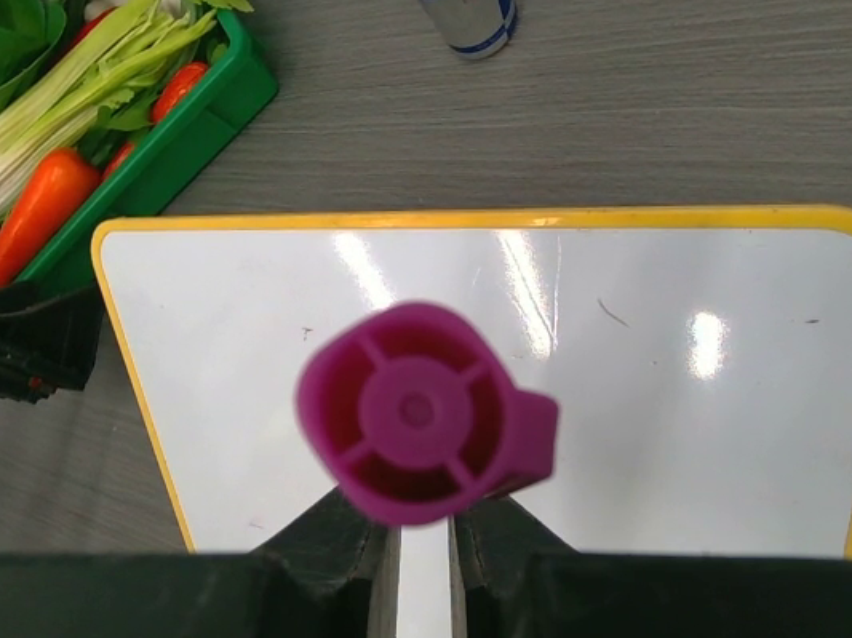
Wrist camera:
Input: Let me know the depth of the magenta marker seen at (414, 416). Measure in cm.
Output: 6.5
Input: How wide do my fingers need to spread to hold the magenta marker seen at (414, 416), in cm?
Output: 2.1
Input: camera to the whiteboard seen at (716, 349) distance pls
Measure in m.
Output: 0.190
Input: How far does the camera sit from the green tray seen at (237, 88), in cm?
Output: 48.4
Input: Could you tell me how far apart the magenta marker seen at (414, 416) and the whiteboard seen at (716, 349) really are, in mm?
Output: 152
